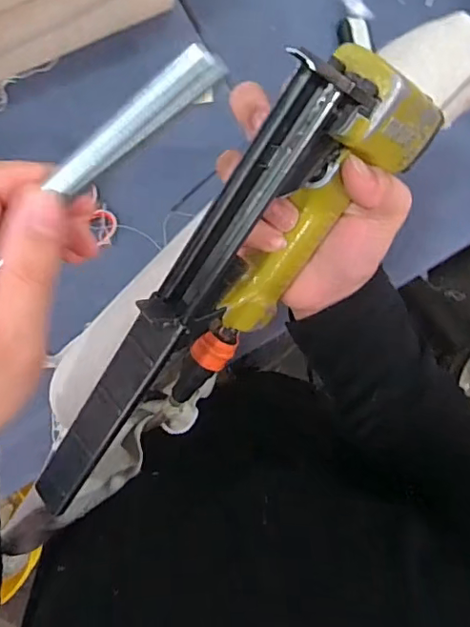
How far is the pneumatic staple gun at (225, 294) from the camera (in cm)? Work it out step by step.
Edges: (413, 83), (35, 490)
Actual size ≈ 31.4 cm
Size in the image = √((413 − 35)² + (490 − 83)²) = 555 px
Focal length ≈ 540 px
Depth = focal length × actual size ÷ size in the image = 540 × 31.4 ÷ 555 = 30.6 cm
